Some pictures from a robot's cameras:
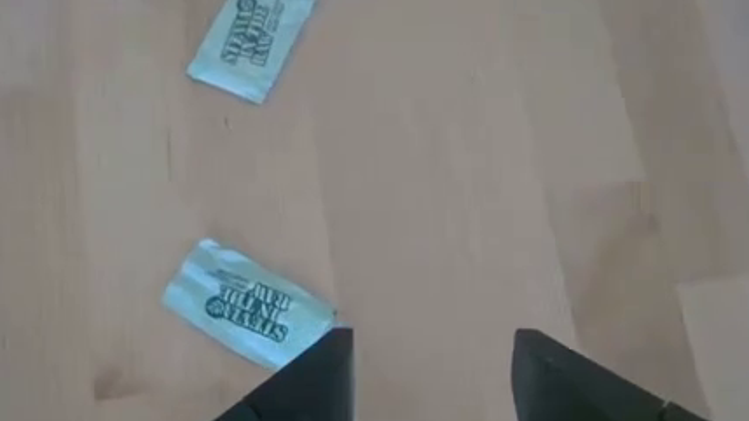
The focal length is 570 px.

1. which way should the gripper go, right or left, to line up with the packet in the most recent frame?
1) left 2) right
1) left
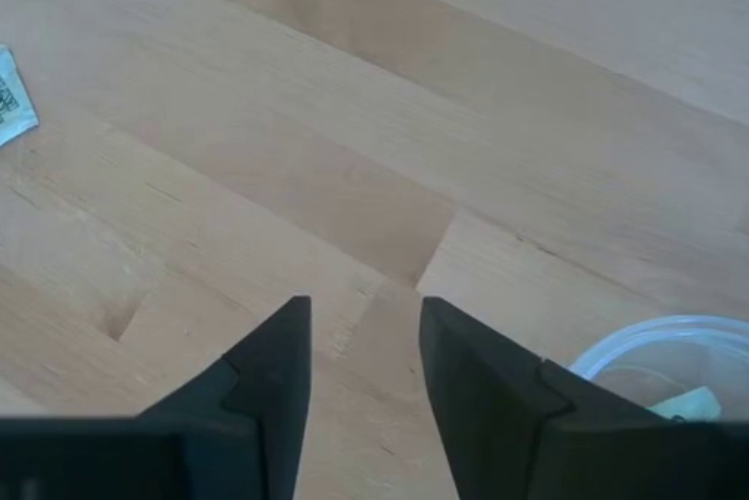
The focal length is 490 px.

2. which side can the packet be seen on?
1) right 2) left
1) right
